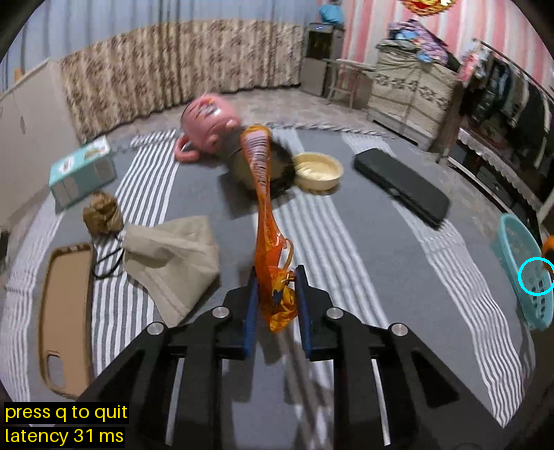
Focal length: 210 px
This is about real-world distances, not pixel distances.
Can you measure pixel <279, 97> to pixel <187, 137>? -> The 3D distance between pixel <279, 97> and pixel <187, 137> comes to 91.2 inches.
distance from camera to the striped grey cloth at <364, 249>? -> Looking through the camera, the striped grey cloth at <364, 249> is about 7.5 inches away.
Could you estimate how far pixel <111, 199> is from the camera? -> The camera is separated from pixel <111, 199> by 6.7 inches.
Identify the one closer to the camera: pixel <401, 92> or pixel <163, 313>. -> In the depth comparison of pixel <401, 92> and pixel <163, 313>, the closer one is pixel <163, 313>.
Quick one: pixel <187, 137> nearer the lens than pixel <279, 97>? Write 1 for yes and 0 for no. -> 1
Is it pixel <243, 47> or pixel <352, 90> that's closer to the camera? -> Between pixel <352, 90> and pixel <243, 47>, the nearer to the camera turns out to be pixel <243, 47>.
